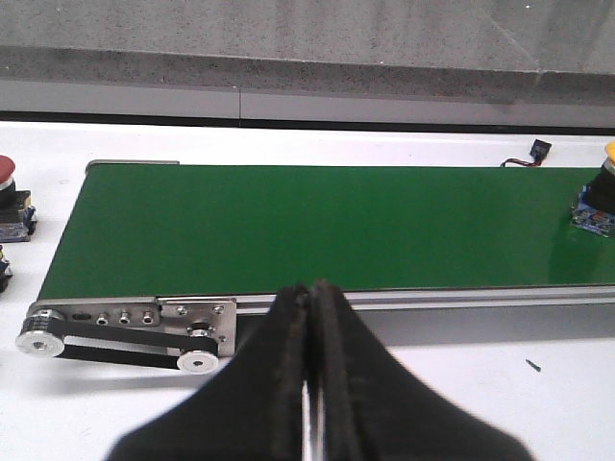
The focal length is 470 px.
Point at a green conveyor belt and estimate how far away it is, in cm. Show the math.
Location: (155, 230)
Edges: (65, 232), (568, 218)
Size in pixels = √((568 - 65)² + (232 - 218)²) = 503 px
Actual size ≈ 41.1 cm
Depth = focal length × actual size / size in pixels = 470 × 41.1 / 503 = 38.4 cm
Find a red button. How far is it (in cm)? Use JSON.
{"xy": [7, 167], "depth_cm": 39.4}
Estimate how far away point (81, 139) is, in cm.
55.5
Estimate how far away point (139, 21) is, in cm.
58.8
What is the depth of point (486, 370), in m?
0.377
